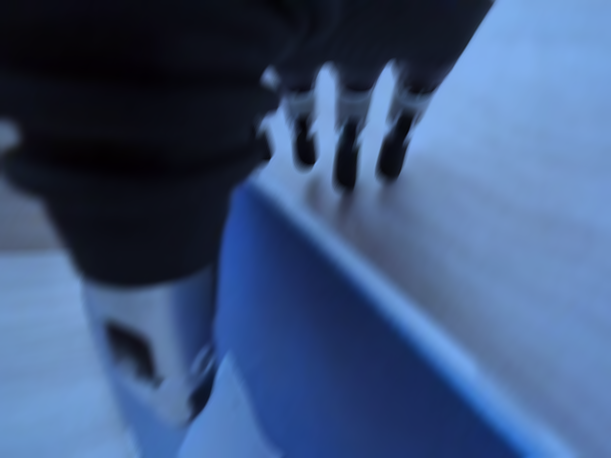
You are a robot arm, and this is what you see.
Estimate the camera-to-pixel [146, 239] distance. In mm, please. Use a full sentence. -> From where the picture was taken, pixel [146, 239] is about 61 mm away.
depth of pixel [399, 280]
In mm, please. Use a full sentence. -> Pixel [399, 280] has a depth from the camera of 131 mm.
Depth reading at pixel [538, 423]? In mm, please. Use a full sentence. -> The depth of pixel [538, 423] is 93 mm.
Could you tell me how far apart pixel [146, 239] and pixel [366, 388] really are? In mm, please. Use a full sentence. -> The vector from pixel [146, 239] to pixel [366, 388] has a length of 84 mm.
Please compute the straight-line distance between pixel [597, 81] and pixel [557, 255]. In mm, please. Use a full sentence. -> Pixel [597, 81] and pixel [557, 255] are 91 mm apart.
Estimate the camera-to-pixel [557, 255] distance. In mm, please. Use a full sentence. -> Along the camera's viewing axis, pixel [557, 255] is 112 mm out.
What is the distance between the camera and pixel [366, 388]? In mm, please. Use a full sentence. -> In camera coordinates, pixel [366, 388] has a depth of 101 mm.
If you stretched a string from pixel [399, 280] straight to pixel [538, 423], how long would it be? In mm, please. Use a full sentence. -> Measured point to point, pixel [399, 280] and pixel [538, 423] are 63 mm apart.
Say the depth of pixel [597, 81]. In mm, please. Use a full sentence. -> Relative to the camera, pixel [597, 81] sits at a depth of 134 mm.
